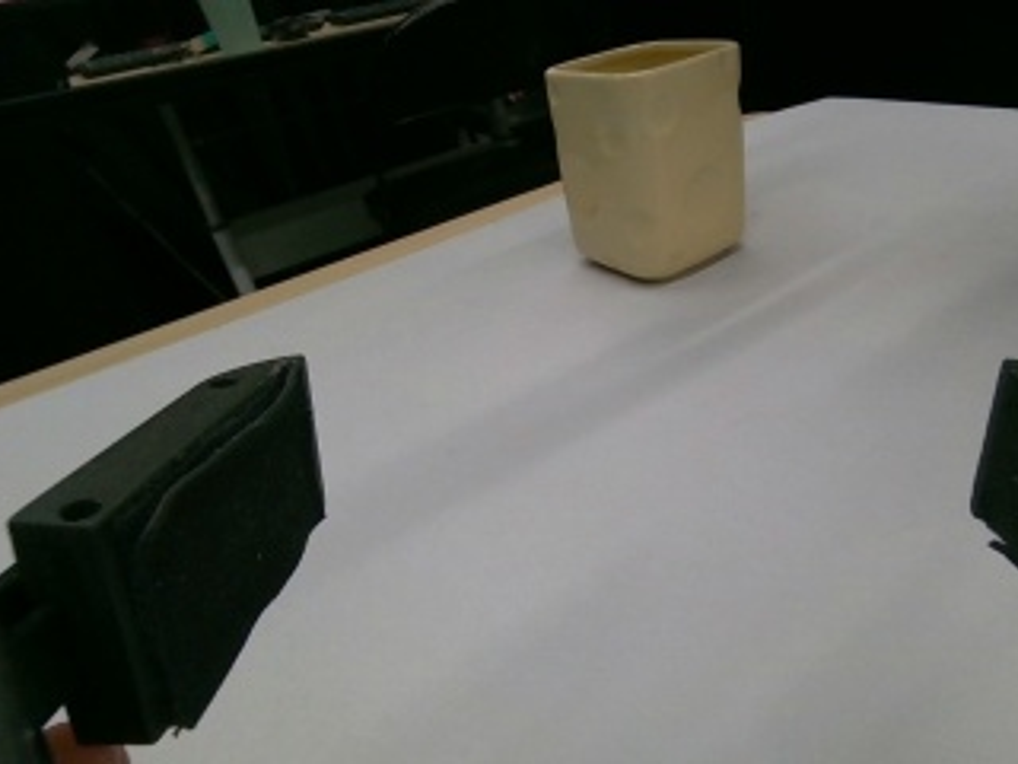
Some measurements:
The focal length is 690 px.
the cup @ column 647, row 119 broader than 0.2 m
No.
